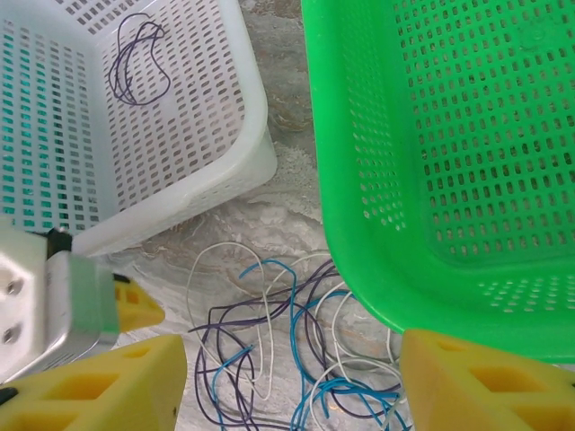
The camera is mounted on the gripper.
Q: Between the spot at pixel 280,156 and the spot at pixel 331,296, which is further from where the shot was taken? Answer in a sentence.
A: Of the spot at pixel 331,296 and the spot at pixel 280,156, the one farther from the camera is the spot at pixel 280,156.
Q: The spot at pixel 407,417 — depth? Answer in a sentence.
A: The image puts the spot at pixel 407,417 at a depth of 8.7 inches.
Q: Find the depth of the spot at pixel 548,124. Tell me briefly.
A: The spot at pixel 548,124 sits 8.6 inches from the camera.
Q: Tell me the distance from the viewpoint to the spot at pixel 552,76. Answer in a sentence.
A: The distance from the camera to the spot at pixel 552,76 is 8.8 inches.
